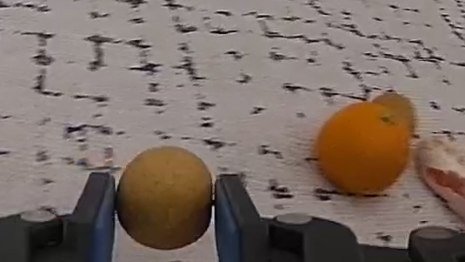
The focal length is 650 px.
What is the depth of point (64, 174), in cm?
22.0
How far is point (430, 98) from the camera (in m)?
0.33
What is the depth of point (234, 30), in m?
0.33
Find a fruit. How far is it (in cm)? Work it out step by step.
Position in the image: (365, 144)
Opposite edges: (334, 186), (391, 110)
Size in pixels = sqrt((391 - 334)^2 + (186 - 110)^2) = 95 px
Physical size ≈ 3.8 cm
Distance = focal length * physical size / size in pixels = 650 * 3.8 / 95 = 26.0 cm
